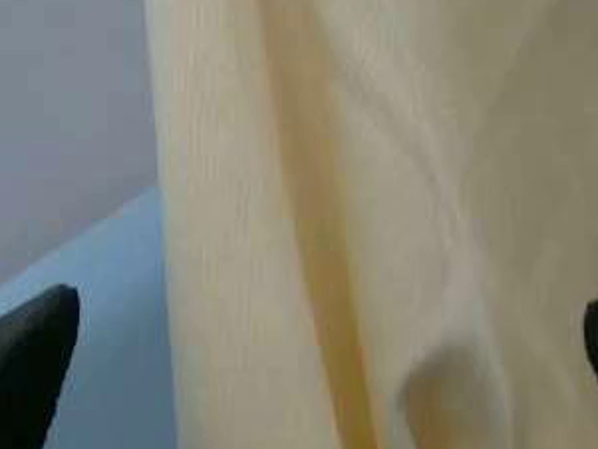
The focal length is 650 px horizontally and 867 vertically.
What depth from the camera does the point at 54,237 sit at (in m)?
0.52

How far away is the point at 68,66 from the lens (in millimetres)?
531

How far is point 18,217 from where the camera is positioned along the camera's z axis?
0.50m

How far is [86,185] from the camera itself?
540 mm

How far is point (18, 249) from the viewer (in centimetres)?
49.6

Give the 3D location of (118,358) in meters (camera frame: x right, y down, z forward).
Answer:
(-0.122, 0.068, 0.427)

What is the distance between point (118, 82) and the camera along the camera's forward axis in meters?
0.56

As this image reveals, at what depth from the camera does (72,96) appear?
53.4cm

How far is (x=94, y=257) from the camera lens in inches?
17.79

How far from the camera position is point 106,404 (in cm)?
41.5

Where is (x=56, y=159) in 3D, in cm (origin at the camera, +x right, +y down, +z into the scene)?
(-19.6, -3.8, 52.2)
